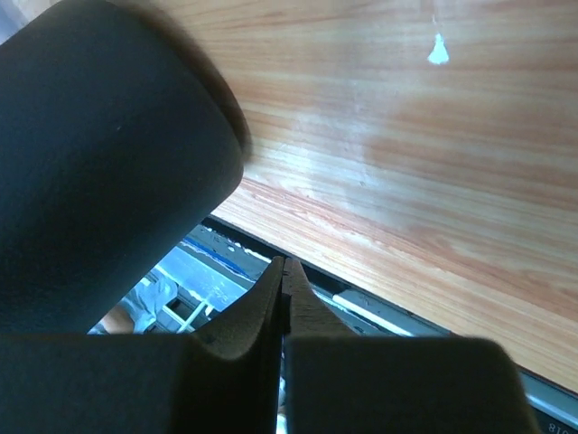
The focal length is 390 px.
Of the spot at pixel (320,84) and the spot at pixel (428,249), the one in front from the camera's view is the spot at pixel (320,84).
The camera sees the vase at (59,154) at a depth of 12.2 centimeters.
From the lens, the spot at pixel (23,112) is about 12.2 centimeters away.
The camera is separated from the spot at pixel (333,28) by 9.2 centimeters.
